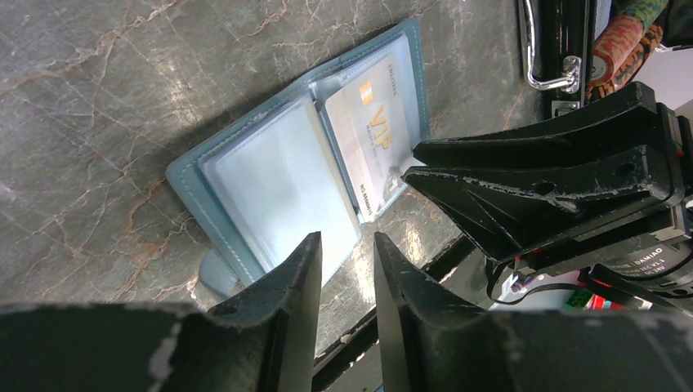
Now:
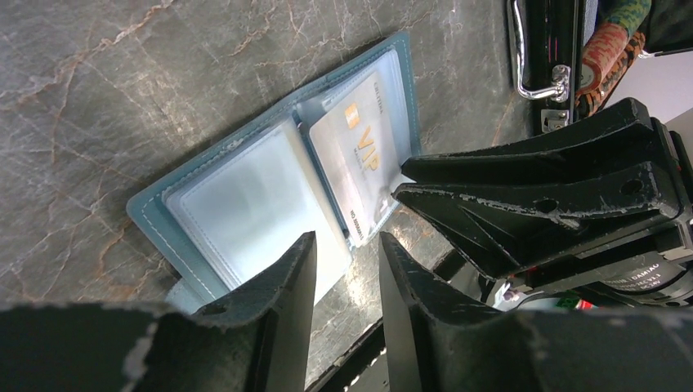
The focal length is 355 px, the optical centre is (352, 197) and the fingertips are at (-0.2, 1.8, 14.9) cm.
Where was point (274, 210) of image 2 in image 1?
[291, 181]
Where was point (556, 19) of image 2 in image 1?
[568, 9]
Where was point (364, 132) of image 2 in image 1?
[378, 111]
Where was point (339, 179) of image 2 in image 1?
[351, 153]
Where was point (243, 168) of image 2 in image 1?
[268, 139]
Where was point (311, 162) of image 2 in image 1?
[327, 138]
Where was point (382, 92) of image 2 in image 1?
[396, 74]
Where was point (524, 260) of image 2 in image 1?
[526, 242]
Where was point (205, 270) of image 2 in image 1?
[235, 238]
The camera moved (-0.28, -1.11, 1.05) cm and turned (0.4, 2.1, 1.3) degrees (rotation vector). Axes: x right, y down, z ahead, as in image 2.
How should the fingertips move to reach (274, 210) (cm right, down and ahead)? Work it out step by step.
Match in image 1: (291, 181)
Lens distortion: small
Without the rotation = (291, 181) rotated by (-0.4, -2.1, -1.3) degrees = (277, 185)
Parallax in y = 185 − 210 = -25 px
Pixels from centre = 185 − 197 = -12 px
Depth = (focal length × move down − pixels from centre × move ahead) / parallax = (355 × (-1.11) − (-12) × 1.05) / (-25) = (-394.05 − (-12.6)) / (-25) = -381.45 / (-25) = 15.3 cm
Right of the camera = (x − centre x) × depth / focal length = (274 − 352) × 15.3 / 355 = -3.4 cm
Down from the camera = (y − centre y) × depth / focal length = (210 − 197) × 15.3 / 355 = 0.6 cm
From the fingertips = (right, down, depth) − fingertips = (-3.4, 0.6, 15.3) − (-0.2, 1.8, 14.9) = (-3.2, -1.2, 0.4) cm
Between the fingers? maybe
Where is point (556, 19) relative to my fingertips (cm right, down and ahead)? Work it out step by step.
Match in image 1: (568, 9)
Lens distortion: small, but the point shifts too little to triangulate reliably
Estimated depth ≈ 27.4 cm
Right of the camera ≈ 16.0 cm
Down from the camera ≈ -14.0 cm
From the fingertips = (right, down, depth) − fingertips = (16.0, -14.0, 27.4) − (-0.2, 1.8, 14.9) = (16.2, -15.8, 12.5) cm
Between the fingers? no
